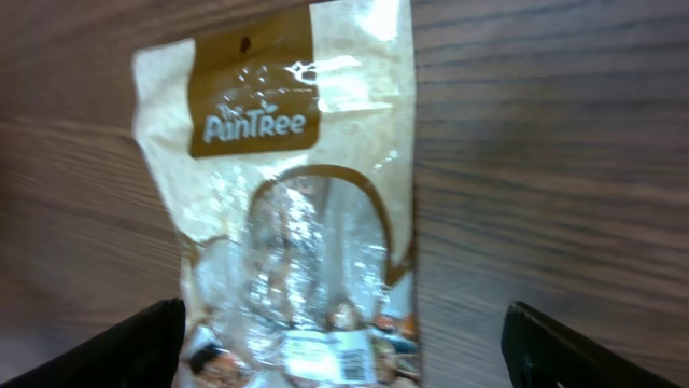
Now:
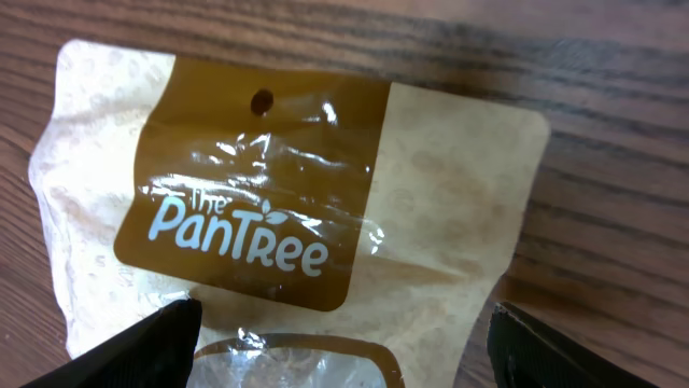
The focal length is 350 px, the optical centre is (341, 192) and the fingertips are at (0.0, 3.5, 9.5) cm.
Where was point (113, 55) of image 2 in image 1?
[161, 53]
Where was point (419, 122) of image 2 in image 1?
[332, 22]
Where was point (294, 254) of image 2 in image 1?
[285, 124]
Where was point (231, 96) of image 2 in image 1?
[229, 47]
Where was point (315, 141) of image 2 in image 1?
[278, 54]
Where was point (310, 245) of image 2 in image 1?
[293, 117]
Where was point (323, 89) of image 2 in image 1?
[274, 23]
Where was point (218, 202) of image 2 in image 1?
[237, 111]
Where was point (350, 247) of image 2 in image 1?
[315, 110]
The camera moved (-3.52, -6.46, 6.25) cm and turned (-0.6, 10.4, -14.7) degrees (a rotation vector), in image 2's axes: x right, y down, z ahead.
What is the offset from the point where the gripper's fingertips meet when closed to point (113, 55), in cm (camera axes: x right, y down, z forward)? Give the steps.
Match in image 1: (161, 53)
Lens distortion: small
Without the rotation = (161, 53) rotated by (0.6, -10.4, 14.7) degrees = (120, -22)
Disparity in y = -22 - 55 = -77 px
Pixels from centre = -22 - 192 = -214 px
Depth = (focal length · move down - pixels from centre · move ahead) / disparity = (350 · (-6.46) - (-214) · 6.25) / (-77) = (-2261 - (-1337.5)) / (-77) = -923.5 / (-77) = 12.0 cm
Right of the camera = (x - centre x) · depth / focal length = (113 - 341) · 12.0 / 350 = -7.8 cm
Down from the camera = (y - centre y) · depth / focal length = (55 - 192) · 12.0 / 350 = -4.7 cm
Offset = (right, down, depth) - fingertips = (-7.8, -4.7, 12.0) - (0.0, 3.5, 9.5) = (-7.8, -8.2, 2.5) cm
If I closed now, would that point be between the fingertips? no
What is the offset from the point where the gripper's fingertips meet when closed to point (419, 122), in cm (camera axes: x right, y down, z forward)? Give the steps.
Match in image 1: (332, 22)
Lens distortion: small
Without the rotation = (332, 22) rotated by (0.6, -10.4, 14.7) degrees = (313, 11)
Disparity in y = 11 - 122 = -111 px
Pixels from centre = 11 - 192 = -181 px
Depth = (focal length · move down - pixels from centre · move ahead) / disparity = (350 · (-6.46) - (-181) · 6.25) / (-111) = (-2261 - (-1131.25)) / (-111) = -1129.75 / (-111) = 10.2 cm
Right of the camera = (x - centre x) · depth / focal length = (419 - 341) · 10.2 / 350 = 2.3 cm
Down from the camera = (y - centre y) · depth / focal length = (122 - 192) · 10.2 / 350 = -2.0 cm
Offset = (right, down, depth) - fingertips = (2.3, -2.0, 10.2) - (0.0, 3.5, 9.5) = (2.3, -5.5, 0.7) cm
If I closed now, would that point be between the fingertips? no
